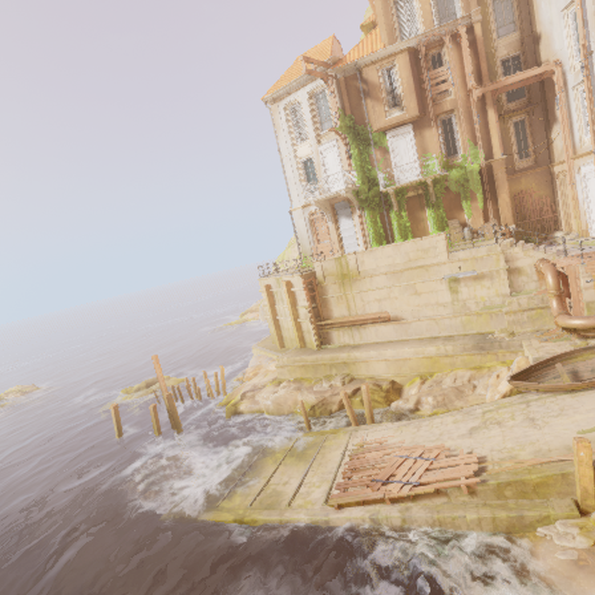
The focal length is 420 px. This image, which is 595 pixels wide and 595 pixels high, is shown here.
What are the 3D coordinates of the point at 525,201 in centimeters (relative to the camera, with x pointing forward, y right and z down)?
(2834, 1444, -606)

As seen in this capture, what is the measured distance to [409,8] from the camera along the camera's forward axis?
27.5 meters

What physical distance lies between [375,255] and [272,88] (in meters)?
16.0

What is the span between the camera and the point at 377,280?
2579 cm

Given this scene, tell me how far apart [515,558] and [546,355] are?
897 centimetres

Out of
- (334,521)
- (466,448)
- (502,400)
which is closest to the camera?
(334,521)

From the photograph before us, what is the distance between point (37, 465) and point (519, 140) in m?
39.3

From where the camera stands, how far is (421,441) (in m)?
17.6

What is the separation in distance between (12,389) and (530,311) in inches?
2320

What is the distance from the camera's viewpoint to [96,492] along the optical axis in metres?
22.8

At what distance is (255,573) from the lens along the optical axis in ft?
46.4

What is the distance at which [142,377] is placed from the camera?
4972 cm

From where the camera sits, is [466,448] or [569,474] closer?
[569,474]

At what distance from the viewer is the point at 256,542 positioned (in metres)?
15.3

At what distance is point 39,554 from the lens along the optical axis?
17957 mm

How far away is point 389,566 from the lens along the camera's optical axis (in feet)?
43.2

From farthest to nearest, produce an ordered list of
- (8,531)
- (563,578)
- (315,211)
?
(315,211) → (8,531) → (563,578)

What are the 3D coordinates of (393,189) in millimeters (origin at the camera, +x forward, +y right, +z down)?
(28027, 6082, -6862)

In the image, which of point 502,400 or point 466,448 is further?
point 502,400

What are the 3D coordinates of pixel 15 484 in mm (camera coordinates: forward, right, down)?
(26342, -18579, 12284)

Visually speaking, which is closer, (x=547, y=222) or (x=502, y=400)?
(x=502, y=400)

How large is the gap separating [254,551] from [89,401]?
117 feet

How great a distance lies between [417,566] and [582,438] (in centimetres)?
614
